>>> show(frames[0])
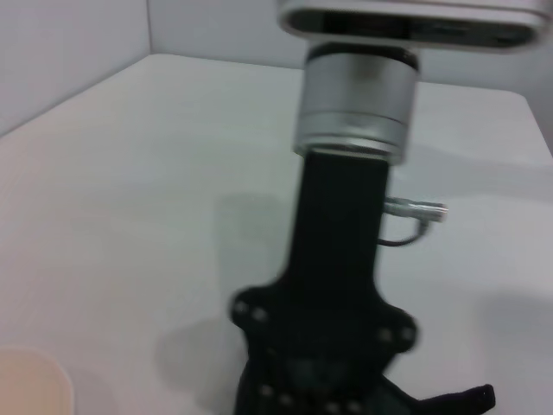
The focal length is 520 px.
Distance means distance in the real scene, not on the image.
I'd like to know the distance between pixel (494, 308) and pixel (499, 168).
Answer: Estimated: 241 mm.
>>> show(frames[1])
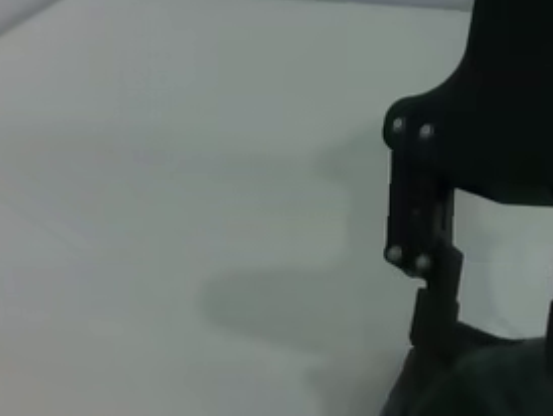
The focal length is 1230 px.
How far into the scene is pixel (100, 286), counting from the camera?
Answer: Looks like 519 mm.
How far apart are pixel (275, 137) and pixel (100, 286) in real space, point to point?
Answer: Just about 173 mm.
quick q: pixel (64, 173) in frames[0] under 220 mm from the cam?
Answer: No.
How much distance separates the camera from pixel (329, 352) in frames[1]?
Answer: It's 470 mm away.
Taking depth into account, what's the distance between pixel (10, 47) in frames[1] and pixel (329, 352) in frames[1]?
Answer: About 402 mm, straight-line.
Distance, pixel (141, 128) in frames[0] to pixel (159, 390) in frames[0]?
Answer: It's about 381 mm.
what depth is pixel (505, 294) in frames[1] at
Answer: 508 mm.
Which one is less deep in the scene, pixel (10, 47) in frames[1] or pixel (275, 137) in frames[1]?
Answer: Pixel (275, 137) in frames[1] is nearer.
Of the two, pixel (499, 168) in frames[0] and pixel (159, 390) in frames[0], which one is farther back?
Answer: Pixel (499, 168) in frames[0] is the farther one.
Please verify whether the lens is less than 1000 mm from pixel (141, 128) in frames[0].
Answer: Yes.
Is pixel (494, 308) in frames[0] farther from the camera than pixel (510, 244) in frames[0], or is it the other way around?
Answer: Probably pixel (510, 244) in frames[0].
